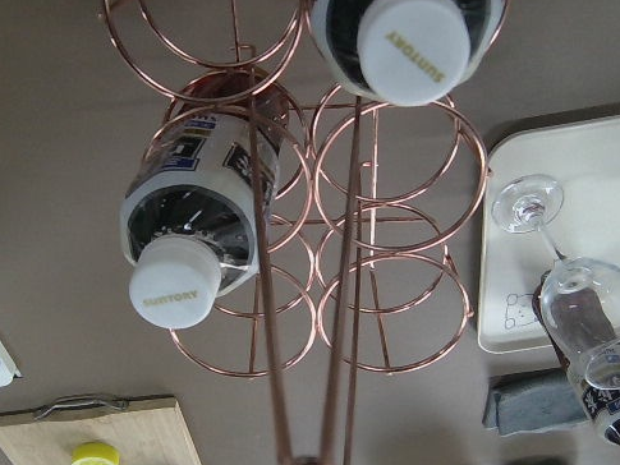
> i need the depth for the surface at (13, 76)
Answer in a sentence.
The depth is 463 millimeters.
> i need the depth for the surface at (558, 35)
Answer in a sentence.
The depth is 470 millimeters.
> i need the depth for the surface at (312, 414)
Answer in a sentence.
The depth is 748 millimeters.
> i need the depth for the surface at (42, 387)
Answer in a sentence.
The depth is 687 millimeters.
> i need the depth for the surface at (0, 219)
Answer in a sentence.
The depth is 544 millimeters.
